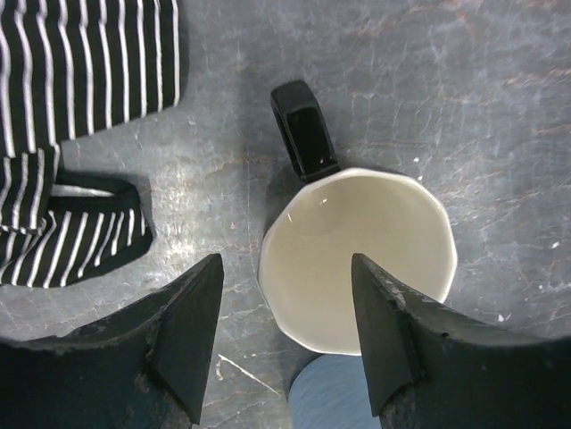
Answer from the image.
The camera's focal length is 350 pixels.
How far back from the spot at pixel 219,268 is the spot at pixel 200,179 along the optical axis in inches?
3.7 inches
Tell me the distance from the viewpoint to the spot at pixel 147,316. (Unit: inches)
3.2 inches
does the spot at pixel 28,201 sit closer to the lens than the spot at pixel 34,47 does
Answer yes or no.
no
